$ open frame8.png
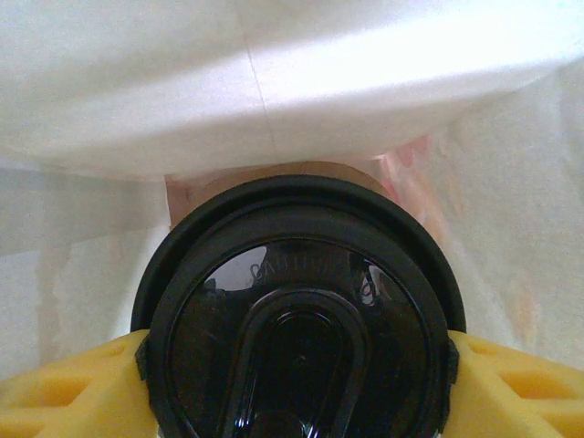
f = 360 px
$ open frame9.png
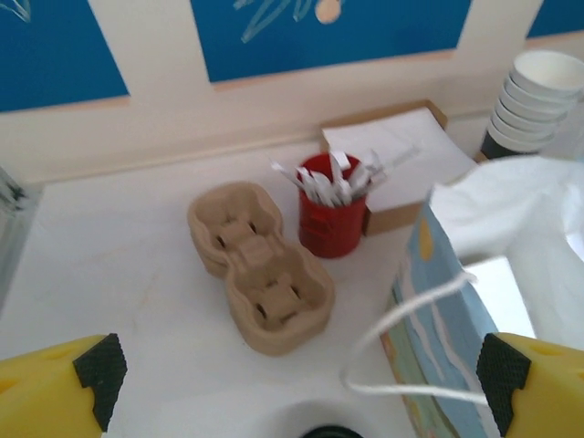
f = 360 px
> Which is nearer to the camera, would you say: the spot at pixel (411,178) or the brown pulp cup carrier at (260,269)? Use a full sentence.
Of the spot at pixel (411,178) and the brown pulp cup carrier at (260,269), the camera is closer to the brown pulp cup carrier at (260,269).
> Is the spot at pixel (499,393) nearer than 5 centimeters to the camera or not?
No
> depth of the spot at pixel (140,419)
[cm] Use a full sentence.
Looking through the camera, the spot at pixel (140,419) is about 39.0 centimeters away.
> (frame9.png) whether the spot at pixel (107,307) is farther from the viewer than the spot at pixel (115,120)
No
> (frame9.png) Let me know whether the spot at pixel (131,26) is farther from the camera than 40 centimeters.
Yes
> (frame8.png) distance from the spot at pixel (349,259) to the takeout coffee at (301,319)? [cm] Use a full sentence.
The distance separating the spot at pixel (349,259) and the takeout coffee at (301,319) is roughly 1.8 centimeters.
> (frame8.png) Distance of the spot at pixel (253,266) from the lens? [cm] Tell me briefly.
The depth of the spot at pixel (253,266) is 8.2 centimeters.
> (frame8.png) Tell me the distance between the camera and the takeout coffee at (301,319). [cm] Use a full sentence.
The camera is separated from the takeout coffee at (301,319) by 8.2 centimeters.
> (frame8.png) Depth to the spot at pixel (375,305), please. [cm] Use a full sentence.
Along the camera's viewing axis, the spot at pixel (375,305) is 8.2 centimeters out.
